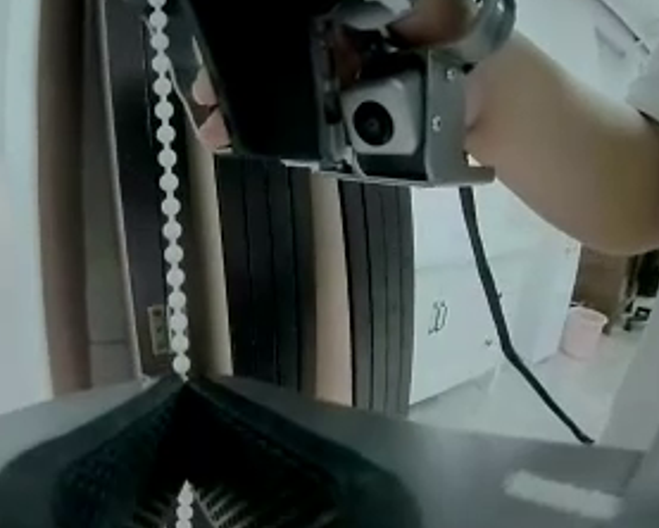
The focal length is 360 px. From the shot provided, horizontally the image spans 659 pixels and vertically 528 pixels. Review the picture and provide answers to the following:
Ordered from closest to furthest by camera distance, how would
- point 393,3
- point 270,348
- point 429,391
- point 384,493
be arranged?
point 384,493 → point 393,3 → point 270,348 → point 429,391

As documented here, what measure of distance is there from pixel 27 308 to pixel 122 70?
203mm

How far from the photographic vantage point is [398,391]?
2.175ft

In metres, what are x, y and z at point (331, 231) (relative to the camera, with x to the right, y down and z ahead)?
(0.004, -0.043, 0.505)

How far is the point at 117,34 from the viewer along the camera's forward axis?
0.681 feet

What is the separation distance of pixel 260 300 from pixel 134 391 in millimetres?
383

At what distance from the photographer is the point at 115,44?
0.684 feet

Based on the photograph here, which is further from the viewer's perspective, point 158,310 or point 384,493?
point 158,310

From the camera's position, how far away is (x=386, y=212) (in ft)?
1.801

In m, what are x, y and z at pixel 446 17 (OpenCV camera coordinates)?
(0.056, -0.097, 0.137)

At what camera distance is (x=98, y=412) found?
0.235 ft

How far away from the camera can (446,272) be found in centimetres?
150.3

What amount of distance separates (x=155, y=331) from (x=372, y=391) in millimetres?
434

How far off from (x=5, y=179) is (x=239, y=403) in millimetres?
216

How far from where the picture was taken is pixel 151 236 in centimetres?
26.5

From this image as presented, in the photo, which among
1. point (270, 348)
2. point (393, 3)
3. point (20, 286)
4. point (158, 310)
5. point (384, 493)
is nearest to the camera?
point (384, 493)

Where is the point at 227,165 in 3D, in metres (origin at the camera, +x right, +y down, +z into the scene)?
(-0.112, -0.114, 0.393)

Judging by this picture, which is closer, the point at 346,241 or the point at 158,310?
the point at 158,310

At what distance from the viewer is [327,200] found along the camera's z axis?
0.489m

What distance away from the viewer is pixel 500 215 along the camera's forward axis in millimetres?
1925

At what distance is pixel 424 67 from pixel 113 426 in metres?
0.159

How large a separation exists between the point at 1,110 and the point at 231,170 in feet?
0.875

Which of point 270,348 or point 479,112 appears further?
point 270,348
